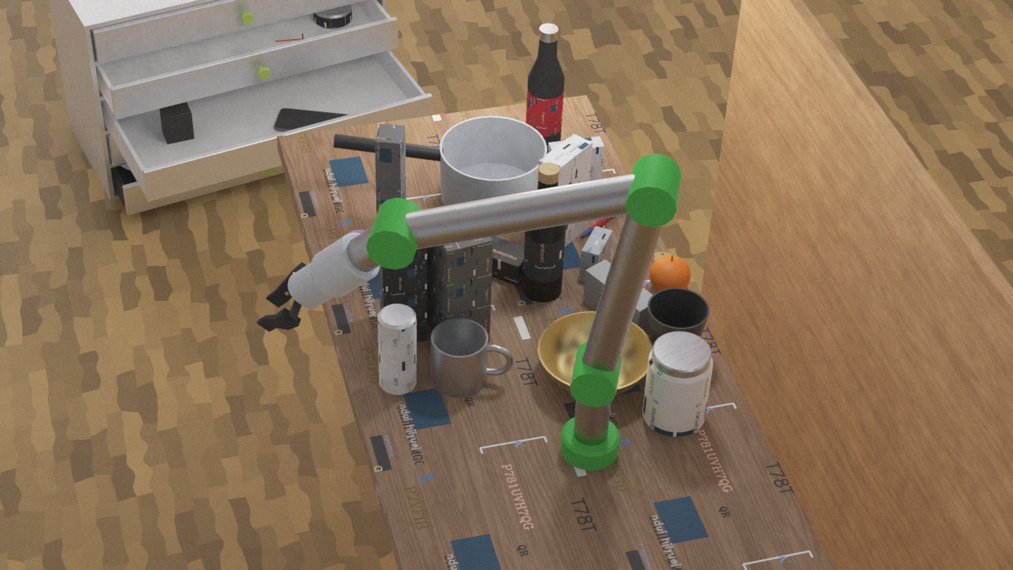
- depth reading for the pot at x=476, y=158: 2.88 metres
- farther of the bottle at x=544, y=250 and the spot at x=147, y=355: the spot at x=147, y=355
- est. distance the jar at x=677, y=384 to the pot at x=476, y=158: 0.68 metres
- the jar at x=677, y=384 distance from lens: 2.37 metres
